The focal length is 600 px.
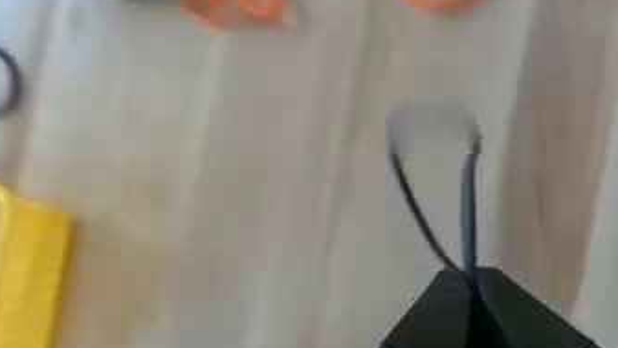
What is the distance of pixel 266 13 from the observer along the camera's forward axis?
28.0 centimetres

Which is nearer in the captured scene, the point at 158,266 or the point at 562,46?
the point at 562,46

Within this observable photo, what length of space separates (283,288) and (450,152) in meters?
0.096

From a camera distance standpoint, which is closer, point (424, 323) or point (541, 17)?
point (424, 323)

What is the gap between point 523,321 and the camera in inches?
3.01

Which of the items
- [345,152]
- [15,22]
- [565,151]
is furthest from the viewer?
[15,22]

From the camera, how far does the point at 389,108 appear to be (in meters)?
0.263

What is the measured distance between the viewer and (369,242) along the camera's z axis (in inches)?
10.31

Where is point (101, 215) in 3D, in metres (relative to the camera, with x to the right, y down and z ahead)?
(-0.095, 0.020, 0.299)

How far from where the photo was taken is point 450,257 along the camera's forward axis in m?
0.251

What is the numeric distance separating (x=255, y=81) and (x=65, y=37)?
9.8 cm

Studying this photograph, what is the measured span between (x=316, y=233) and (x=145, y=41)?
0.400ft

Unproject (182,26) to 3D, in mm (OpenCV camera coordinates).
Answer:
(-57, -68, 293)

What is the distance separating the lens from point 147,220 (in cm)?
29.2

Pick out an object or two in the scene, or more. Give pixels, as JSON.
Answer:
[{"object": "thin dark rubber band", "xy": [433, 174]}]

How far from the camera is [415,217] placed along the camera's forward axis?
0.841 feet

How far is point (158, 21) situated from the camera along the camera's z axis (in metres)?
0.297

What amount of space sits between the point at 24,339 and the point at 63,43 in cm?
13.8
